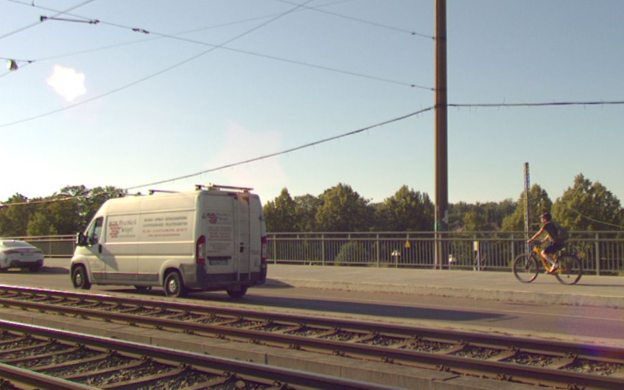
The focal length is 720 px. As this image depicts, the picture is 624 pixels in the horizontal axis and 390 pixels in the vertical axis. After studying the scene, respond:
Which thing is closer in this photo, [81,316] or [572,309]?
[81,316]

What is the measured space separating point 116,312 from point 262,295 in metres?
4.54

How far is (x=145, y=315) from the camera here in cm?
1215

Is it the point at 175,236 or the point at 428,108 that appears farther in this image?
the point at 428,108

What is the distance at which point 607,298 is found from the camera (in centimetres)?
1524

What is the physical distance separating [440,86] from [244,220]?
11.4 m

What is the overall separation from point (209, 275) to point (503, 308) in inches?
243

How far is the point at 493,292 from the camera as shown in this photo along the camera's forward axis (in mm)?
17047

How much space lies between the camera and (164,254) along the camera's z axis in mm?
16377

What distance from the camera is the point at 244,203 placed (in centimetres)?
1514

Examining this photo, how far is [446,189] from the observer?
2414cm

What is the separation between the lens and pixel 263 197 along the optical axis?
613 inches

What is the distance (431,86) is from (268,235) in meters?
10.9

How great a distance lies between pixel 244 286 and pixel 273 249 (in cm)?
109

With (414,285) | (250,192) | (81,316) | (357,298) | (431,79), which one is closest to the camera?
(81,316)

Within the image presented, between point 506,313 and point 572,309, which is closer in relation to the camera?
point 506,313

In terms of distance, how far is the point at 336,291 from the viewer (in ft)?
65.7

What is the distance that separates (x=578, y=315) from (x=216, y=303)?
675 centimetres

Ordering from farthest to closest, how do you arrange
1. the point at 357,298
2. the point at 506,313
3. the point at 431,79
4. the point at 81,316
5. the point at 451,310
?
the point at 431,79 → the point at 357,298 → the point at 451,310 → the point at 506,313 → the point at 81,316

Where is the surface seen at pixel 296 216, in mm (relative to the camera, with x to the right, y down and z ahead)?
(-336, 475, 16195)

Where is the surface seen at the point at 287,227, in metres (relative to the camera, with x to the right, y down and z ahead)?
(-0.53, 0.69, 15.98)

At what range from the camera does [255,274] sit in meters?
15.2

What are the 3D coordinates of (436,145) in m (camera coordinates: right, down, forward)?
(4.19, -1.60, 24.05)
